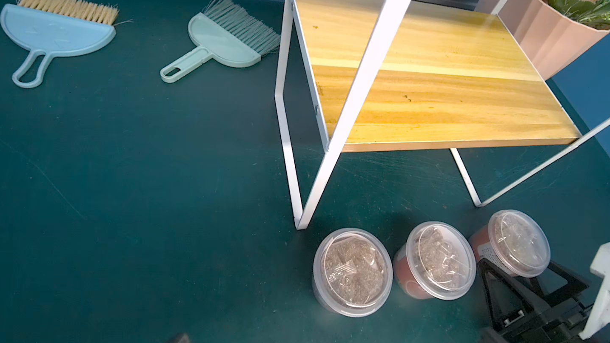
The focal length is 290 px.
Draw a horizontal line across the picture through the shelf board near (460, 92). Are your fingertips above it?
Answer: No.
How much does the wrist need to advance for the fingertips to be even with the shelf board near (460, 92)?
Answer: Approximately 22.0 cm.
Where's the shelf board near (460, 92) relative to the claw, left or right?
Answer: Right.
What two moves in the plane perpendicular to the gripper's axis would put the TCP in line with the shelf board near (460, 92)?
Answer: Right: 12.4 cm / up: 2.6 cm.
